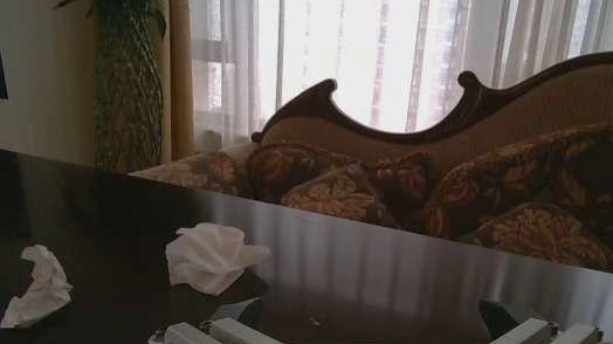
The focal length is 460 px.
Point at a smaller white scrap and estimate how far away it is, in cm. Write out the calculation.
Position in the image: (33, 287)
Opposite edges: (31, 326), (53, 253)
Span in pixels = √((53 − 31)² + (326 − 253)²) = 76 px
Real span ≈ 6.2 cm
Distance from the camera = focal length × real span ÷ span in pixels = 460 × 6.2 ÷ 76 = 37.5 cm
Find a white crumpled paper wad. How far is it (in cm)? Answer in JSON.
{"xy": [215, 258], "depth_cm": 42.4}
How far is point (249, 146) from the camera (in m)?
1.92
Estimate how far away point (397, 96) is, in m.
2.34
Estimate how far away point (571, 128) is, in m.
1.39
